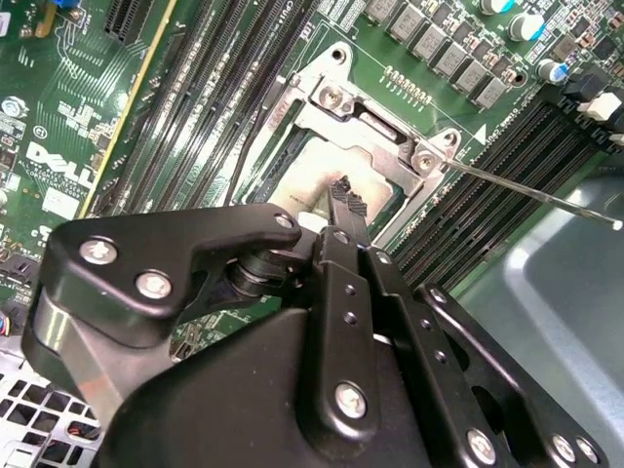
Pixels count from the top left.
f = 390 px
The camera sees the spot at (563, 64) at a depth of 13.6 cm.
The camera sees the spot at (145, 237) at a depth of 7.9 cm.
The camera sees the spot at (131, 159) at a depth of 15.4 cm.
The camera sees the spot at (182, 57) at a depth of 13.6 cm.
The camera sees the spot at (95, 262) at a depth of 6.6 cm.
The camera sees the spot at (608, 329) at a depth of 13.7 cm.
